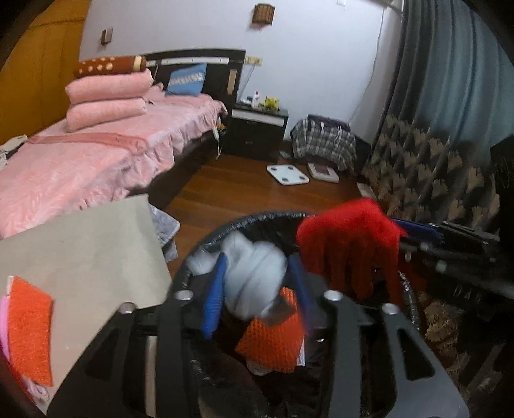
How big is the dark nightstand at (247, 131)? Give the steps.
Actual span ≈ 48.9 cm
Endpoints: (227, 127), (283, 138)
Span in the image = √((283 − 227)² + (138 − 127)²) = 57 px
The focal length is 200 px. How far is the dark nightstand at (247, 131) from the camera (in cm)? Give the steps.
Depth = focal length × actual span / span in the image = 200 × 48.9 / 57 = 171.6 cm
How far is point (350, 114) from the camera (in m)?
1.676
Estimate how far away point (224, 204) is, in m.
1.187
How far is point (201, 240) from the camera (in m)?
0.261
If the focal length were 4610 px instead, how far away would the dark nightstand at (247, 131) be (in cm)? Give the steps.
Depth = focal length × actual span / span in the image = 4610 × 48.9 / 57 = 3954.9 cm
